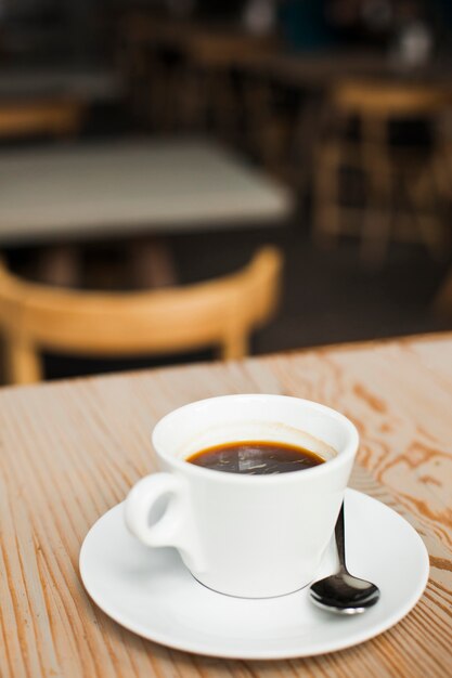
Operator: How far is the white coffee cup from me, looking through this camera? Roughly is fine.
Robot: 0.55 metres
Operator: How far is the stainless steel spoon from me, looking through this camera? Roughly is fine.
Robot: 0.57 metres
Operator: How far is the espresso cup rim from me, looking through this camera? Roughly is fine.
Robot: 0.55 metres
Operator: How far is the white saucer from me, looking through this camera? Roughly is fine.
Robot: 0.55 metres
Operator: How far is the point at x=183, y=539 from me, looking through this camera? Roughly is fine.
Robot: 0.56 metres
Operator: How far is the point at x=386, y=428 from me, looking through this camera? Roughly is fine.
Robot: 0.77 metres
Operator: Can you measure the espresso cup rim at x=271, y=478 to the white saucer at x=253, y=623? Roughly is fine.
Robot: 0.06 metres
